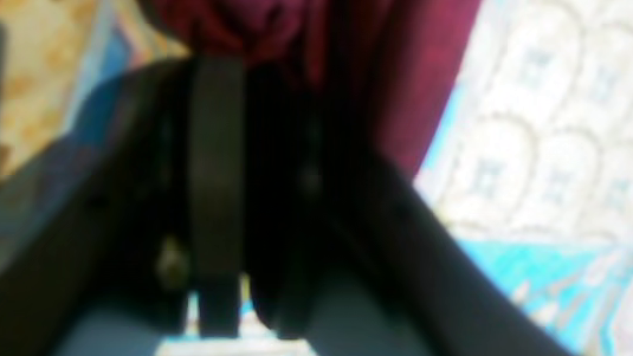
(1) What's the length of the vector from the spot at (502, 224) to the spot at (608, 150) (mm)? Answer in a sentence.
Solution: The spot at (608, 150) lies at a distance from the spot at (502, 224) of about 40 millimetres.
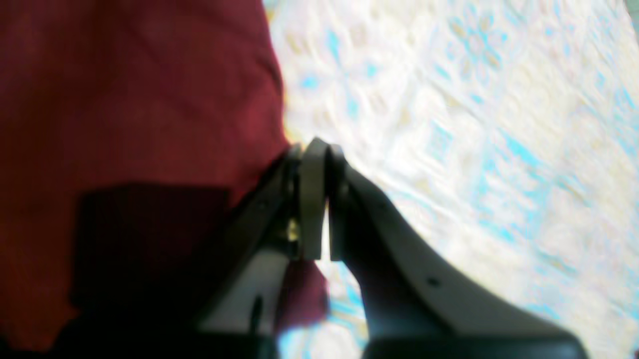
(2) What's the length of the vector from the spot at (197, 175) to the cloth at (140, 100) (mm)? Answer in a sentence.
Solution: The cloth at (140, 100) lies at a distance from the spot at (197, 175) of about 43 millimetres.
